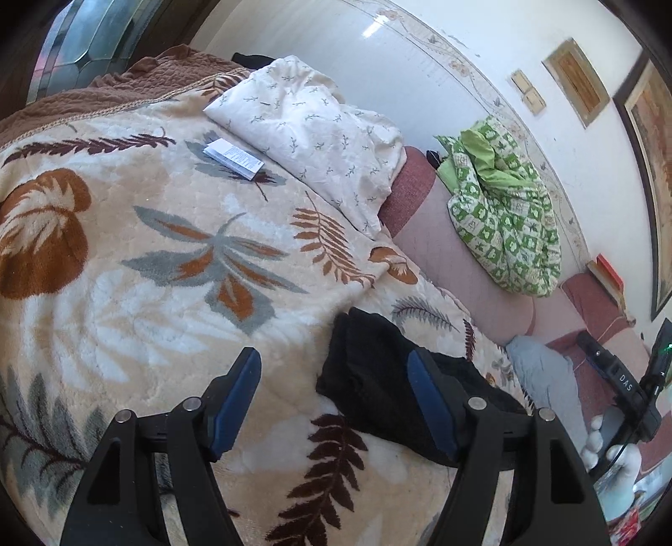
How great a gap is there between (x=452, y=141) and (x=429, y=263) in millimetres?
330

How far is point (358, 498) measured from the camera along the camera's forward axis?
141mm

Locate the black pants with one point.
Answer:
(370, 378)

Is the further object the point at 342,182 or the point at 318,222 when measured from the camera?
the point at 342,182

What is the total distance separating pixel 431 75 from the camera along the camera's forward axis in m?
0.587

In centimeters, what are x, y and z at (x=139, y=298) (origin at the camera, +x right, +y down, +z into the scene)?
(-12.2, 1.0, 12.7)

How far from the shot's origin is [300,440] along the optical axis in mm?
145

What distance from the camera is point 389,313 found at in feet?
1.180

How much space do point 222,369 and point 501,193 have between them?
68.7cm

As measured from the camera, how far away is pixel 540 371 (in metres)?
0.564

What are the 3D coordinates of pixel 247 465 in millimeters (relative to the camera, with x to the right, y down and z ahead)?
(-47, 98, 107)

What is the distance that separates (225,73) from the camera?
354 mm

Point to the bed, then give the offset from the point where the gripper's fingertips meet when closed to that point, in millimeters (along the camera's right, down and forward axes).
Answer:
[125, 303], offset (-127, -22, -12)

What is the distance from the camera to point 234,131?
0.347 metres

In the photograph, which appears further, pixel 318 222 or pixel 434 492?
pixel 318 222

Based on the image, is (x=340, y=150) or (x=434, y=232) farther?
(x=434, y=232)

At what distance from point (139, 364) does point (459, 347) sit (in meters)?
0.515

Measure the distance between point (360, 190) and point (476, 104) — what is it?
0.616 metres

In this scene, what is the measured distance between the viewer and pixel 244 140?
1.185 feet
